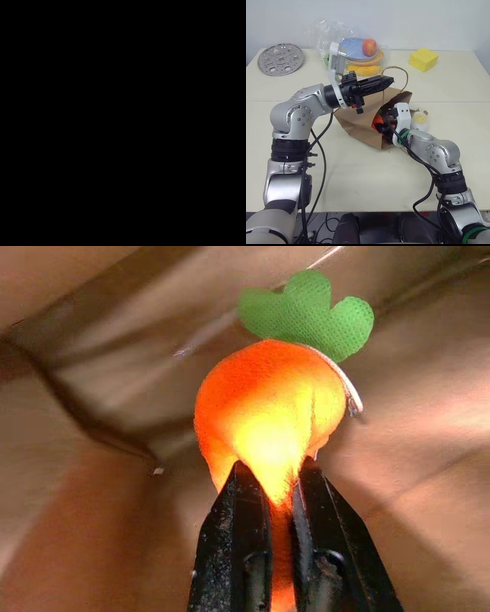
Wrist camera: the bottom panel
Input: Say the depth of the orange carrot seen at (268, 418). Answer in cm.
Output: Around 8.2 centimetres.
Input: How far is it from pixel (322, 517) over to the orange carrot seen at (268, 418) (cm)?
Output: Around 2.9 centimetres.
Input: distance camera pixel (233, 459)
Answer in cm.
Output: Around 9.1 centimetres.
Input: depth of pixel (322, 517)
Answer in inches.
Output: Around 2.8 inches.
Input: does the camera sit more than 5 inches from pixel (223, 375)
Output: No.
